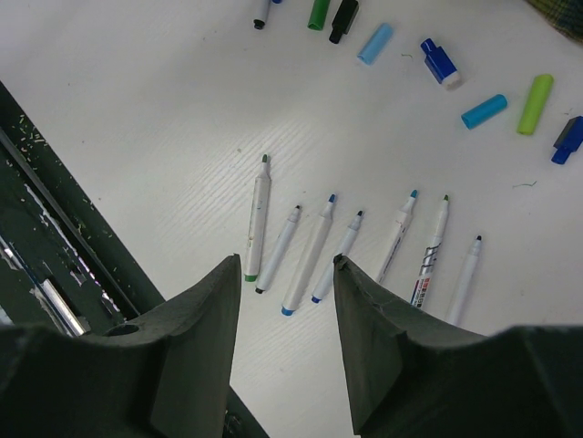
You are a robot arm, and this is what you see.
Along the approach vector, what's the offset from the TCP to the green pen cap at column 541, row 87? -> About 0.153 m.
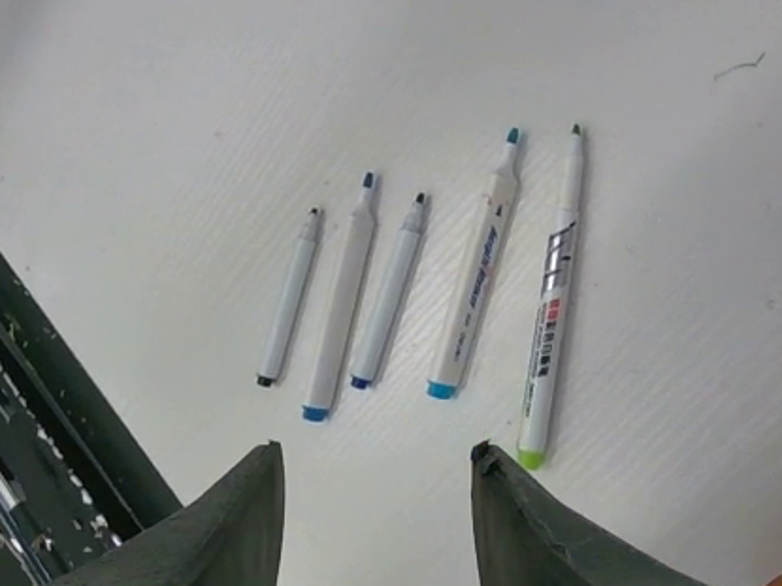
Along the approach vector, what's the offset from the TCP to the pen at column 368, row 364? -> About 0.121 m.
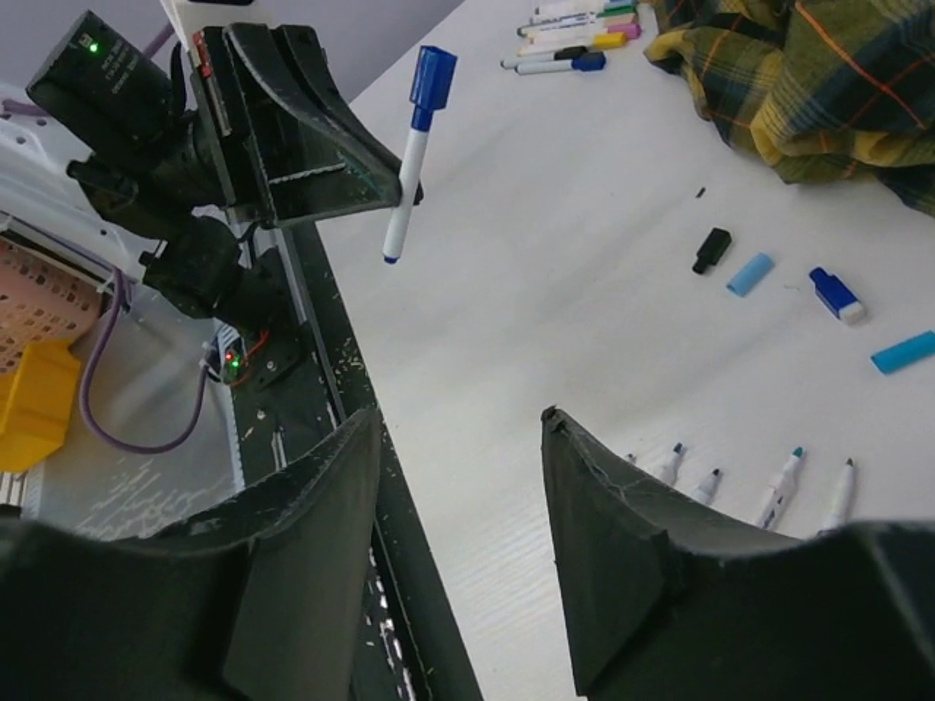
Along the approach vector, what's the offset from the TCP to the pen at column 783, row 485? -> About 0.058 m.
